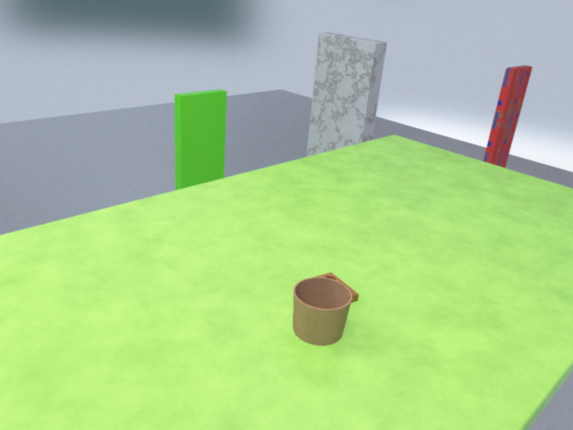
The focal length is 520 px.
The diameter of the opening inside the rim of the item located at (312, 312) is 73 mm.
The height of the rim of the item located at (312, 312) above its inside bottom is 57 mm.
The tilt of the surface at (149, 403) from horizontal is 0 degrees.
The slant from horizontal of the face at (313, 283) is 85 degrees.
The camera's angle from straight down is 65 degrees.
